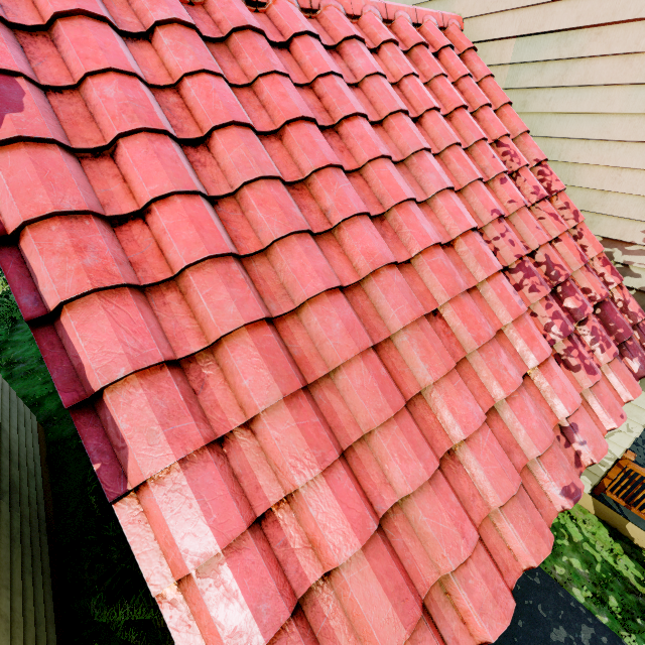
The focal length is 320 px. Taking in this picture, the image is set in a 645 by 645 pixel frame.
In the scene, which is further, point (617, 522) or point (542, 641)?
point (617, 522)

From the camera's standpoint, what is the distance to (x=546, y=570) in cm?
478

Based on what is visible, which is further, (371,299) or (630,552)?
(630,552)

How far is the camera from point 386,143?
285 cm

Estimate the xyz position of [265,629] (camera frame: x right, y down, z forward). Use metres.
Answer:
(-0.24, 1.28, 1.35)

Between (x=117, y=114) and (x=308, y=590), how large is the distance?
8.82 feet

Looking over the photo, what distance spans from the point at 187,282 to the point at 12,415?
673 cm

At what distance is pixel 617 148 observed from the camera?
353 cm

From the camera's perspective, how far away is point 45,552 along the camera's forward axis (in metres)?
4.77

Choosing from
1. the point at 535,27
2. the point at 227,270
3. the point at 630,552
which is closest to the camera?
the point at 227,270

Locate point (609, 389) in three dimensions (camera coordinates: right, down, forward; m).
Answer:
(2.80, 0.65, 3.15)

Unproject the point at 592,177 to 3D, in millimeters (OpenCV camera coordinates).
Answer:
(3156, -1693, 3775)

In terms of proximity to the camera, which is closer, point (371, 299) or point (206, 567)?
point (206, 567)

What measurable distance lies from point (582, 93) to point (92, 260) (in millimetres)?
4999

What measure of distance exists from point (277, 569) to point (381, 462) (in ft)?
2.48

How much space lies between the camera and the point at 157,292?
1688mm

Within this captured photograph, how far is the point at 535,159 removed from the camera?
3.83 metres

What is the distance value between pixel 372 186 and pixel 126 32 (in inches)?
74.8

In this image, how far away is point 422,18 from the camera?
3.76 metres

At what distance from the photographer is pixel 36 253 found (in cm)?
145

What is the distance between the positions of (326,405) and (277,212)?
4.01 ft

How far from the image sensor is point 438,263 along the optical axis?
8.30 ft

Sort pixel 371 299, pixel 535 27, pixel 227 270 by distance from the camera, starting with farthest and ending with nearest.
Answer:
pixel 535 27
pixel 371 299
pixel 227 270
